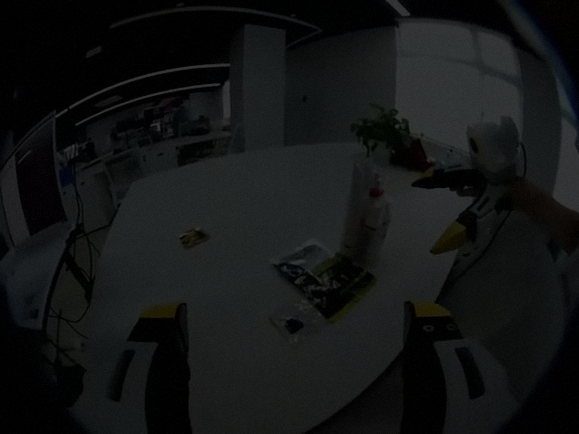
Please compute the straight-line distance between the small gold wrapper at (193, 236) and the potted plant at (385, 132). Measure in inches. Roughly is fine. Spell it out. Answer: forty inches
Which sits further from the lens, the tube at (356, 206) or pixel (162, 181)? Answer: pixel (162, 181)
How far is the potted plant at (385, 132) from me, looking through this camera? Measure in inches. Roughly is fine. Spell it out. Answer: thirty-five inches
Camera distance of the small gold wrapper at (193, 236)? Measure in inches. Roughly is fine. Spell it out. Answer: sixteen inches
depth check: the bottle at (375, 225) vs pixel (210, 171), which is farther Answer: pixel (210, 171)
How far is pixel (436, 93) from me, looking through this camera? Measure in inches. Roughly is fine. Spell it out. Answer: fifty-six inches
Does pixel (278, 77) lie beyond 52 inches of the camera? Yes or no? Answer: yes
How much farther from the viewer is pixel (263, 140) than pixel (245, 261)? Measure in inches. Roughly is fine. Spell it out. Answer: one hundred one inches
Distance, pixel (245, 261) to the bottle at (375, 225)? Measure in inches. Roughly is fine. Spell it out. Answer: nine inches
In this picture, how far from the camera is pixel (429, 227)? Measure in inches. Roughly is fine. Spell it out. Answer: seventeen inches
